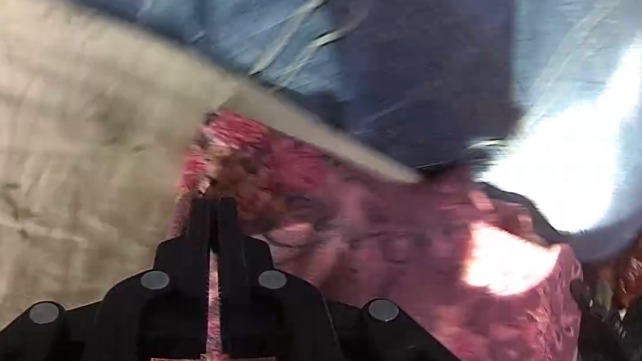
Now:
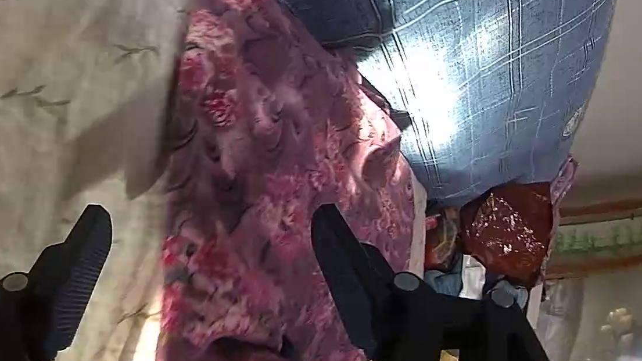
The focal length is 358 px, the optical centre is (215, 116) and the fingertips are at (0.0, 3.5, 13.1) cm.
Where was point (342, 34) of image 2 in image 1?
[451, 152]
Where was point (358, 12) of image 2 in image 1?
[468, 120]
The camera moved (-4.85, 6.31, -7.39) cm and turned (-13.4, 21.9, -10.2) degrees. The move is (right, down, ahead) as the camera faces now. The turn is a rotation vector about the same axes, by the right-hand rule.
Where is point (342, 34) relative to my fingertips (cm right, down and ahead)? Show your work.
In image 1: (451, 152)
Lens distortion: too large to triangulate
Estimated depth: about 29.2 cm
Right of the camera: about 11.1 cm
Down from the camera: about -7.2 cm
From the fingertips = (right, down, depth) - fingertips = (11.1, -7.2, 29.2) - (0.0, 3.5, 13.1) = (11.1, -10.7, 16.1) cm
Is that point where the fingertips would close? no
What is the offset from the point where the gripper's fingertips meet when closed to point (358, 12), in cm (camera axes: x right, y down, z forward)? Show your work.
In image 1: (468, 120)
Lens distortion: too large to triangulate
Estimated depth: about 27.0 cm
Right of the camera: about 11.8 cm
Down from the camera: about -8.6 cm
From the fingertips = (right, down, depth) - fingertips = (11.8, -8.6, 27.0) - (0.0, 3.5, 13.1) = (11.8, -12.1, 13.9) cm
Is that point where the fingertips would close? no
